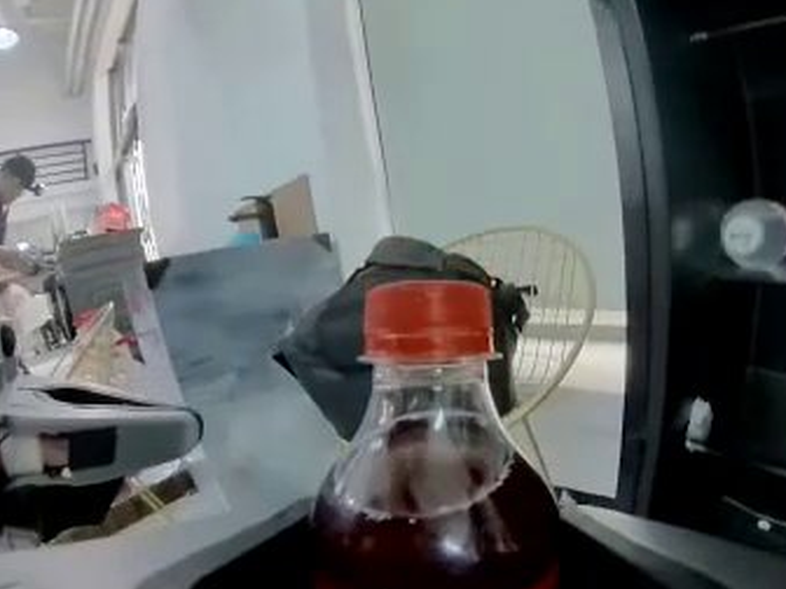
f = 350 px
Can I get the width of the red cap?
It's about 21 millimetres across.

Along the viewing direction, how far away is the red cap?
About 85 millimetres from the camera.

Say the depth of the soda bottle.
That's 73 millimetres.

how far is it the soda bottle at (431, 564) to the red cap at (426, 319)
About 58 millimetres apart.

